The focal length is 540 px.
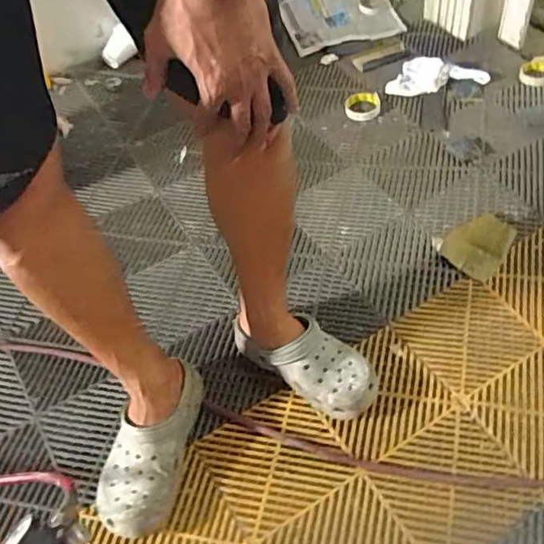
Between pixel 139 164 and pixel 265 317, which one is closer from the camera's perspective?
pixel 265 317

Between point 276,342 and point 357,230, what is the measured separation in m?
0.353

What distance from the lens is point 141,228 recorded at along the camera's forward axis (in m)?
1.223

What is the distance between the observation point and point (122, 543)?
78.7 centimetres

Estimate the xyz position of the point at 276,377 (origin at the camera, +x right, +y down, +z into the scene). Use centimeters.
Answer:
(0.8, 18.9, 93.4)

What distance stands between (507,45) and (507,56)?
3.1cm

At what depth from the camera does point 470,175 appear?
115.6 cm

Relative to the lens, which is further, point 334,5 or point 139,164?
point 334,5

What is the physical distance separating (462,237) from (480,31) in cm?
67.0

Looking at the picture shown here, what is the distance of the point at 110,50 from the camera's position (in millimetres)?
1607

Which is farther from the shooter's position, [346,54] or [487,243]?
[346,54]

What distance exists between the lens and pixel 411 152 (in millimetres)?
1242

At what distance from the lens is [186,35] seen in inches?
20.82

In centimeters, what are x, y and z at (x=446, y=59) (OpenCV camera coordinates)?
(44.8, -53.5, 140.3)

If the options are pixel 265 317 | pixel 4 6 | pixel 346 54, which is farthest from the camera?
pixel 346 54

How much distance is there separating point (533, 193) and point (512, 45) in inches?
19.69

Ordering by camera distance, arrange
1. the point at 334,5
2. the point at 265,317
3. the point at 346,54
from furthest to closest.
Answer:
1. the point at 334,5
2. the point at 346,54
3. the point at 265,317

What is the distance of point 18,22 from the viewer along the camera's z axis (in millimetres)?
569

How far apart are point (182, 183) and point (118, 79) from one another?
48.7 centimetres

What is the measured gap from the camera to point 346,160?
1.272m

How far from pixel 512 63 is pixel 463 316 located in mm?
796

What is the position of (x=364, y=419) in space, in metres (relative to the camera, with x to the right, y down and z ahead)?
(0.154, 0.246, 0.856)

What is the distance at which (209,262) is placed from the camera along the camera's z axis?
1.127 meters
